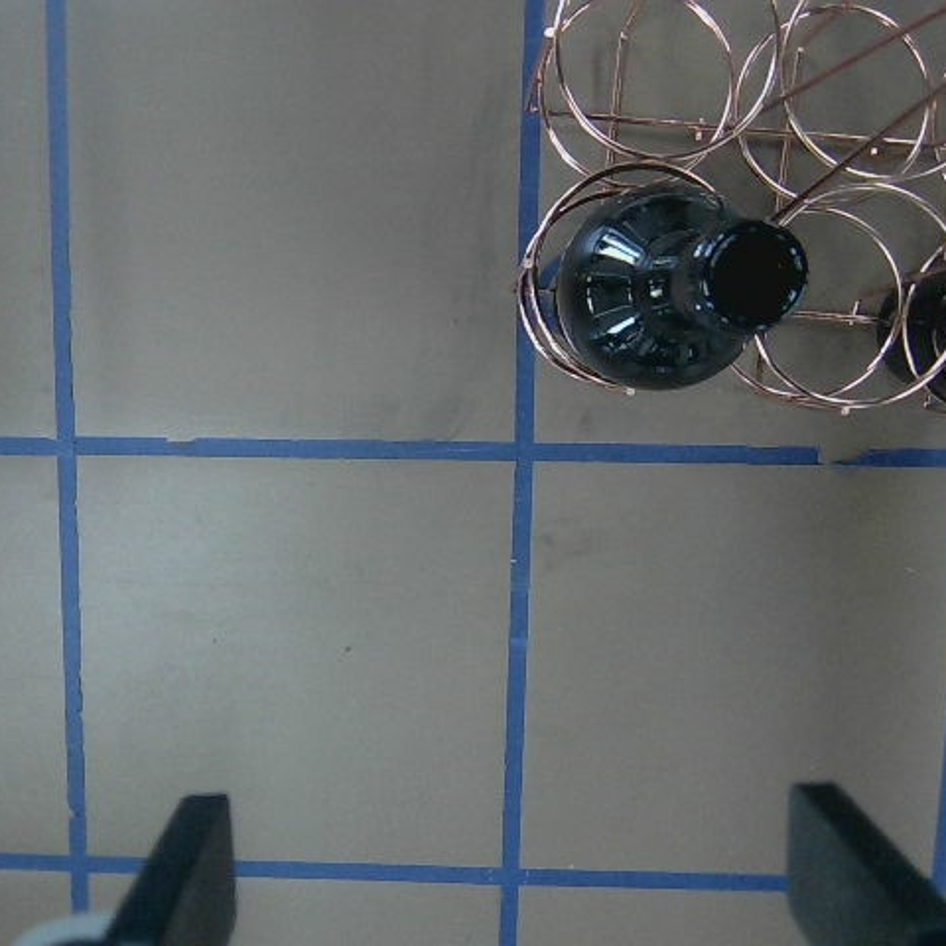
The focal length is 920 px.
Query: Teleop check — nudging the hand 0.18 m forward, would it still be short of the bottle at pixel (661,296)?
Result: no
Query: To center the bottle at pixel (661,296) on the gripper's axis, what sideways and vertical motion is required?
Result: 0.057 m right; 0.098 m up
